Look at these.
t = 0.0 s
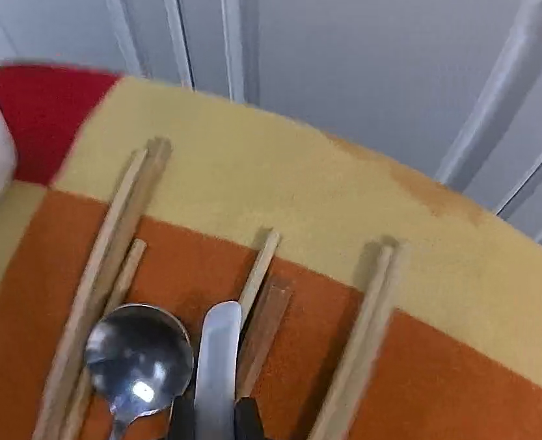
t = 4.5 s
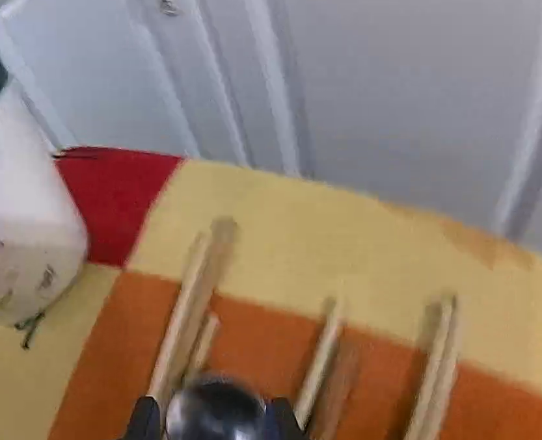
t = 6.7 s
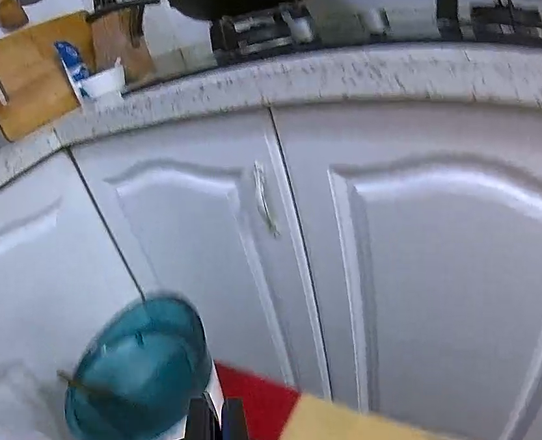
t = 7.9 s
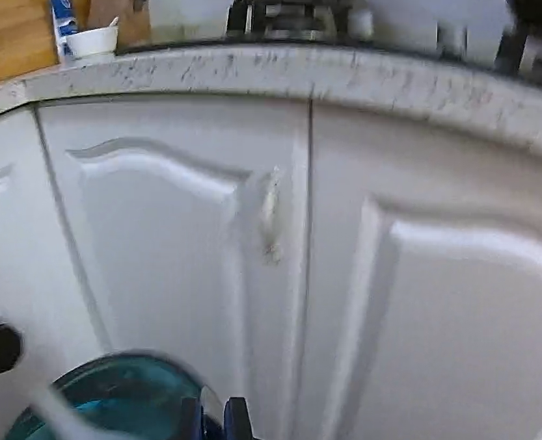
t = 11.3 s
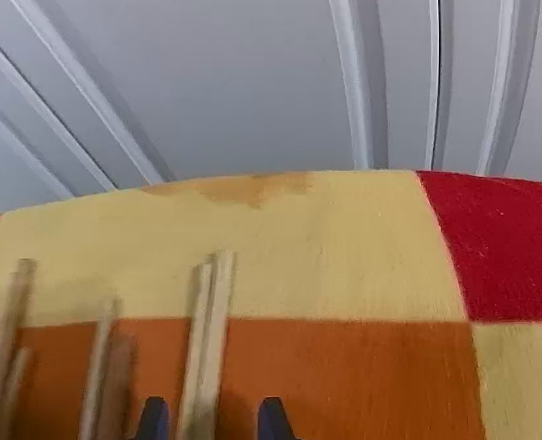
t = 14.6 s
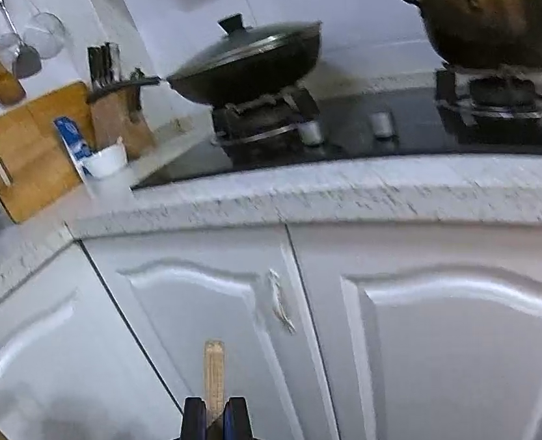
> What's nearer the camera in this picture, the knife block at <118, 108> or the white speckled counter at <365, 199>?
The white speckled counter is closest.
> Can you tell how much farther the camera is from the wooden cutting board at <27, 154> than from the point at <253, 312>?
My estimate is 27.5 cm.
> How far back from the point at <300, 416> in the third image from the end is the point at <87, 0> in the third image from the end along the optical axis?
The point at <87, 0> in the third image from the end sits 24.9 cm further back.
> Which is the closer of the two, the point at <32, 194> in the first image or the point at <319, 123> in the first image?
It looks like the point at <32, 194> in the first image is nearer.
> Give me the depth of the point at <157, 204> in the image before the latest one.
Approximately 19.7 cm.
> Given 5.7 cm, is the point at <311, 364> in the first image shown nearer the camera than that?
No
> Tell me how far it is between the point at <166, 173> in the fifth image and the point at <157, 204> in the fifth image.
Looks like 36.6 cm.
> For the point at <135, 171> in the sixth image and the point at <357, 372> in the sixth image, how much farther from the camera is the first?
26.9 cm more distance.
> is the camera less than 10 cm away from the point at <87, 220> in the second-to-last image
No
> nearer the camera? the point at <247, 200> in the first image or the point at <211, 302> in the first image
The point at <211, 302> in the first image, it seems.
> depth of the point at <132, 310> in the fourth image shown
The point at <132, 310> in the fourth image shown sits about 67.3 cm away.
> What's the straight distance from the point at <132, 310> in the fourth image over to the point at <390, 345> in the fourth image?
roughly 45.7 cm
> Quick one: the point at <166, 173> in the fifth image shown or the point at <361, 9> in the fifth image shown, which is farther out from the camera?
The point at <166, 173> in the fifth image shown is more distant.
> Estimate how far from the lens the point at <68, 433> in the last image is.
The camera is 64.7 cm from the point at <68, 433> in the last image.
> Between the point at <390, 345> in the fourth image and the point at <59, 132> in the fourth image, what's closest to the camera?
the point at <390, 345> in the fourth image
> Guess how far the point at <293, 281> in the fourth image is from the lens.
Maybe 46.0 cm.
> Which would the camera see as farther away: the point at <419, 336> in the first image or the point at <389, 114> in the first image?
It's the point at <389, 114> in the first image.
